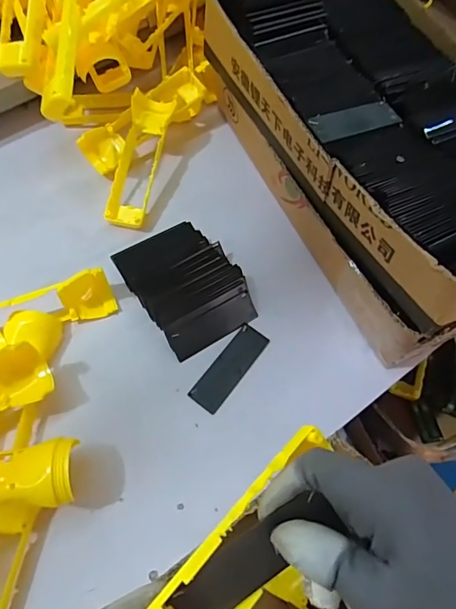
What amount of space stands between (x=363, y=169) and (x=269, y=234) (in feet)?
0.500

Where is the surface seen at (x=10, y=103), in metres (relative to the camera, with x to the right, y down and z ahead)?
(-0.262, -0.242, 0.524)

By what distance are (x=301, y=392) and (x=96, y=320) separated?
21.1cm

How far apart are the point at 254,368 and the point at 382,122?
25.7 cm

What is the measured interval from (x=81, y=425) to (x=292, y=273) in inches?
10.29

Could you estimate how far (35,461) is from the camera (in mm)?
328

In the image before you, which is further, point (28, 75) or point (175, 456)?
point (28, 75)

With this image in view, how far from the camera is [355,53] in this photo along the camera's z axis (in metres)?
0.445

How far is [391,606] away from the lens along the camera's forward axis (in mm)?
178

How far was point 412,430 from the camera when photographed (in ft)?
1.961

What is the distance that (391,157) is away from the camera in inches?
14.81

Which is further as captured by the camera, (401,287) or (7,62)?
(7,62)

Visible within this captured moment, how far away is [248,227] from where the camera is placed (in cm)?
49.6

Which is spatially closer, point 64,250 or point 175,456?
point 175,456

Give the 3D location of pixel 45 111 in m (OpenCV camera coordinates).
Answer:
(-0.176, -0.185, 0.418)

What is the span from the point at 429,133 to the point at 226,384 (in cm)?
29.7

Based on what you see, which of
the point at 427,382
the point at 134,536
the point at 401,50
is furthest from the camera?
the point at 427,382

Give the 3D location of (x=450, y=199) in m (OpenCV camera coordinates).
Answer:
(0.182, -0.086, 0.356)

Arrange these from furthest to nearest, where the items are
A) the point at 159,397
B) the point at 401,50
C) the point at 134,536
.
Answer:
the point at 401,50, the point at 159,397, the point at 134,536

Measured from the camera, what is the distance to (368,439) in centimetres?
59.5

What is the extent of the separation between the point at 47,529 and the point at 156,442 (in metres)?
0.106

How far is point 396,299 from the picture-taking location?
36.8cm

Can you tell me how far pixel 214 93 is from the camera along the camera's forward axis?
579mm
